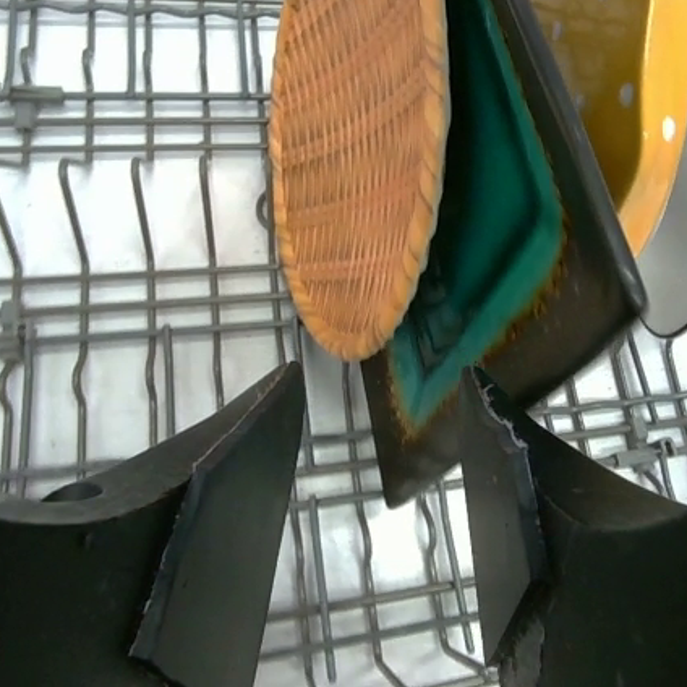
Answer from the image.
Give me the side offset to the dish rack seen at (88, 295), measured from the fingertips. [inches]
5.6 inches to the left
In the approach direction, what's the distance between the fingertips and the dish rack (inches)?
approx. 4.2 inches
